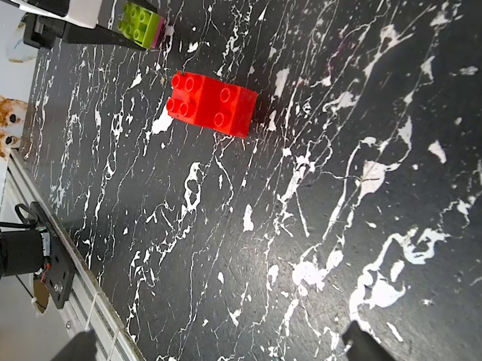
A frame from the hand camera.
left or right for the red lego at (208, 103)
Left.
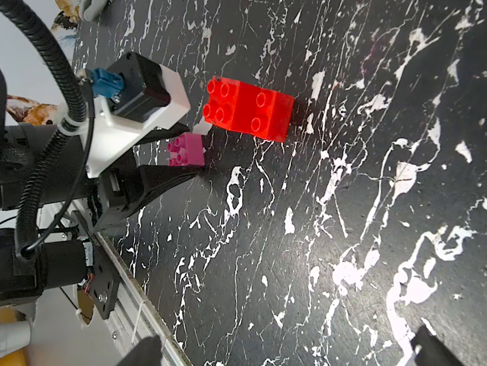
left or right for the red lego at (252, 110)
Left.
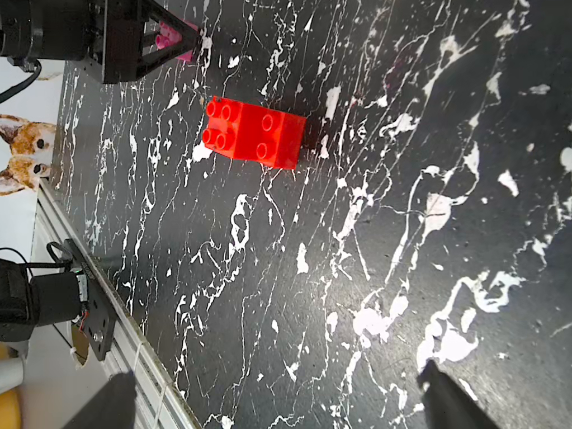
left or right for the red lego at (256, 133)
Left.
